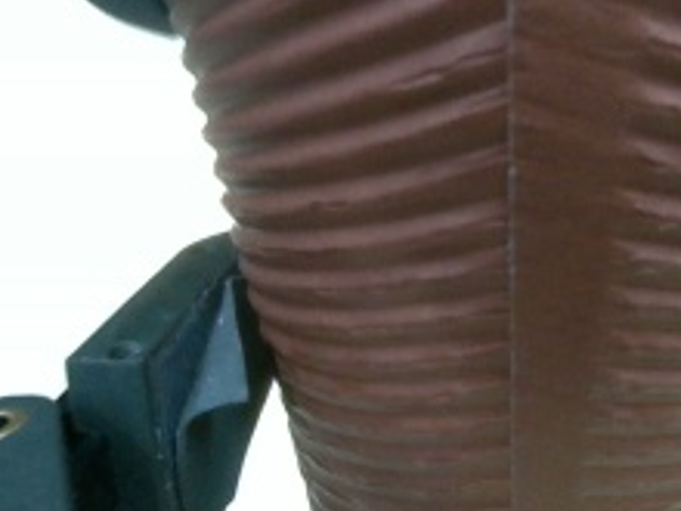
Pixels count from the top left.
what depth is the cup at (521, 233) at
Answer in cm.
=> 5.1 cm
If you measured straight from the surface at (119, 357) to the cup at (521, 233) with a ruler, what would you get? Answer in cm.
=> 3.9 cm
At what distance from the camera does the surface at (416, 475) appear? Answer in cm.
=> 6.7 cm
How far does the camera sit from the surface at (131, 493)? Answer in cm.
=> 6.8 cm
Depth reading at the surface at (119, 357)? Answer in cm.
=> 6.7 cm
